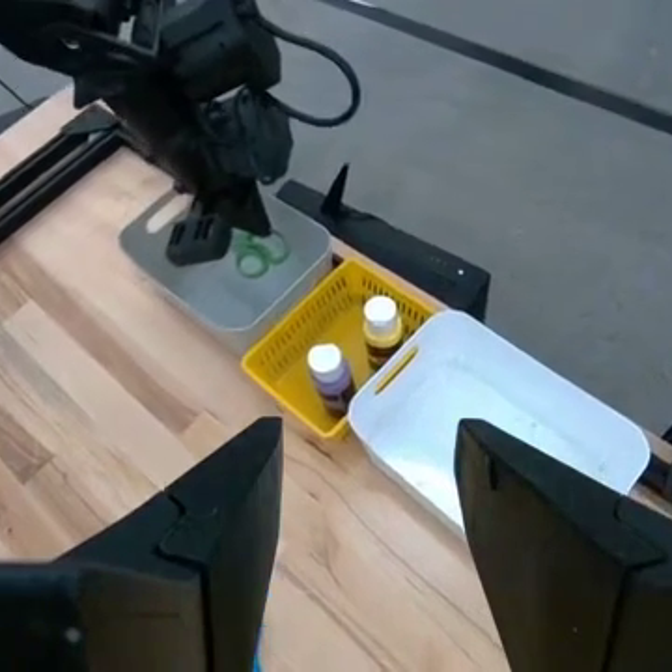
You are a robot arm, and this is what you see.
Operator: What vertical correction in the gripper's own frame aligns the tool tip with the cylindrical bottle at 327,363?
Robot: In the gripper's own frame, the vertical correction needed to align with the cylindrical bottle at 327,363 is 132 mm down.
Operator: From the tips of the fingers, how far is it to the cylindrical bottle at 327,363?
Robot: The distance from the fingertips to the cylindrical bottle at 327,363 is 373 mm.
